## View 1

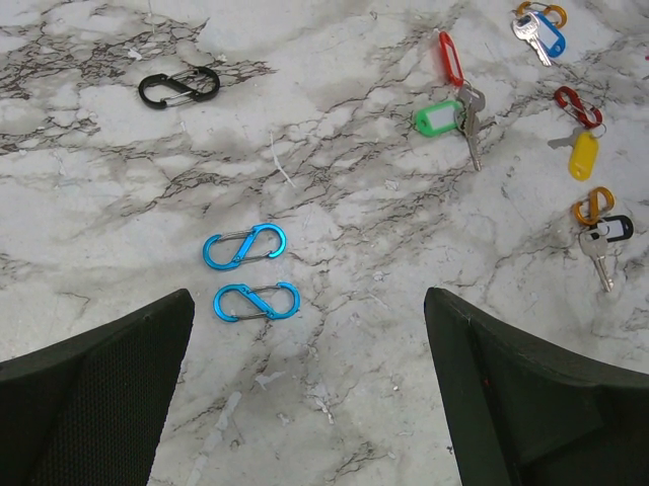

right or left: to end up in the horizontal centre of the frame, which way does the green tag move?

Left

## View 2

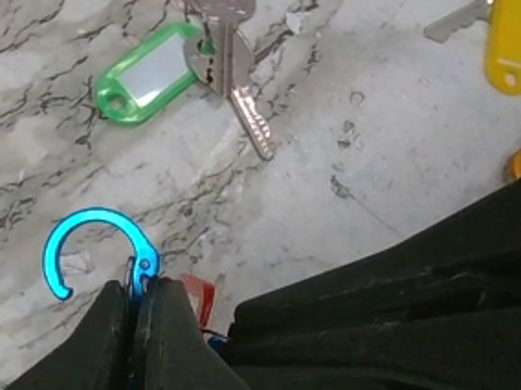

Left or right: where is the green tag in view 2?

Left

